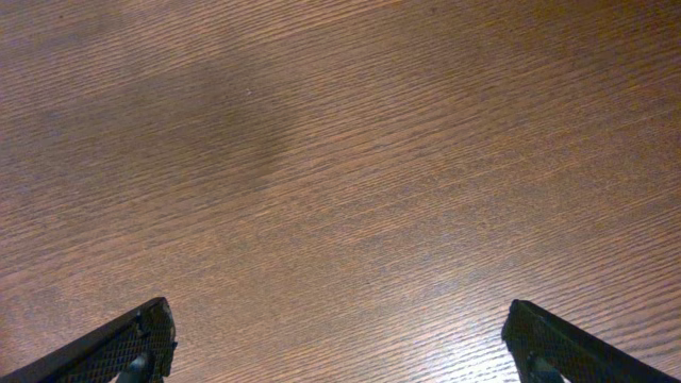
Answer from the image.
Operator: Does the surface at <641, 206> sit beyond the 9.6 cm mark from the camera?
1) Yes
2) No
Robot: 1) Yes
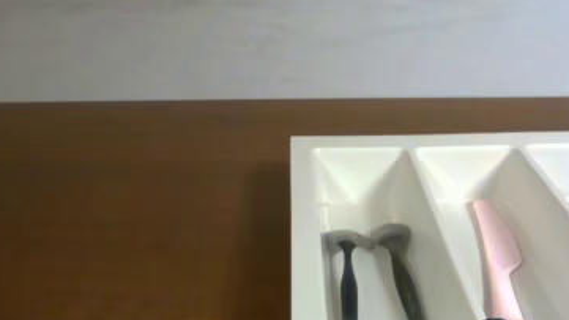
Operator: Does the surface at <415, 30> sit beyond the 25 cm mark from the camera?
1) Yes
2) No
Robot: 1) Yes
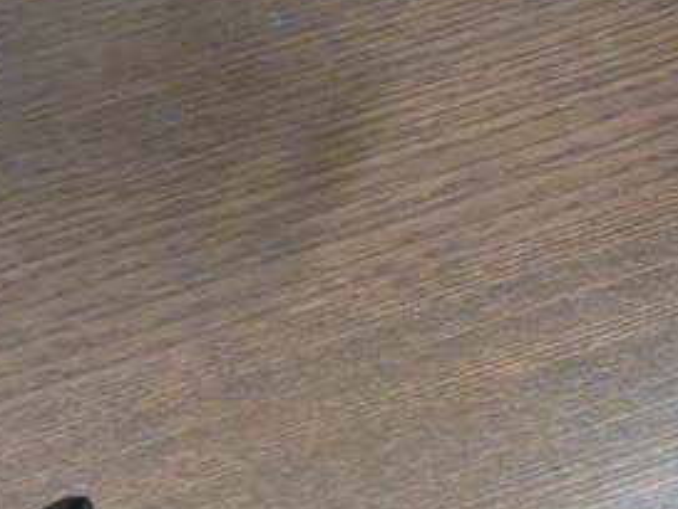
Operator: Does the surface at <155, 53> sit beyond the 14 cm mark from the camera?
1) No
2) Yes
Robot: 2) Yes
